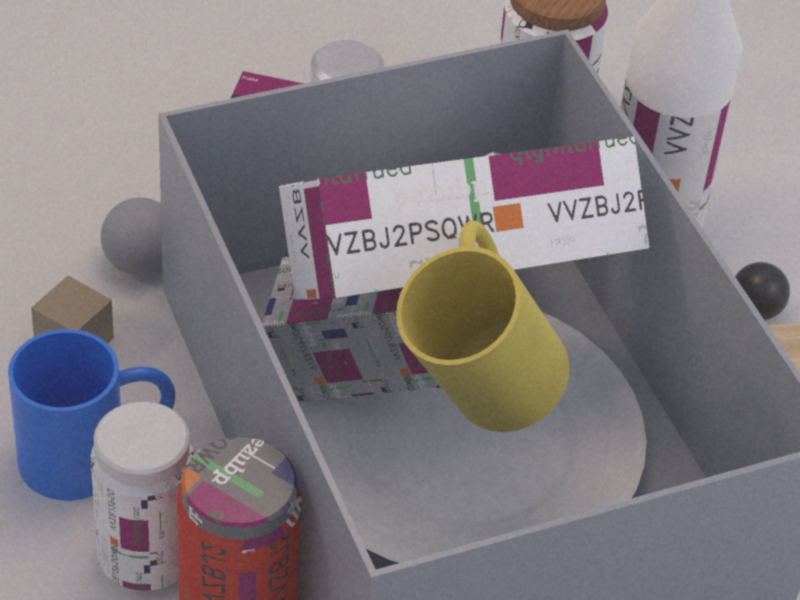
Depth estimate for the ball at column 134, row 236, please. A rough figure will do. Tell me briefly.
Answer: 1.5 m or so.
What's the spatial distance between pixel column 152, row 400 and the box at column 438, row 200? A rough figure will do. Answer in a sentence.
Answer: I'd say 0.3 m.
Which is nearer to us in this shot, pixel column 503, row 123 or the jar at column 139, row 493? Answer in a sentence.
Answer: The closer one is the jar at column 139, row 493.
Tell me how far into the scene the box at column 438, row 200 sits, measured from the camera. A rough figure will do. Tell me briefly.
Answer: 1.3 m.
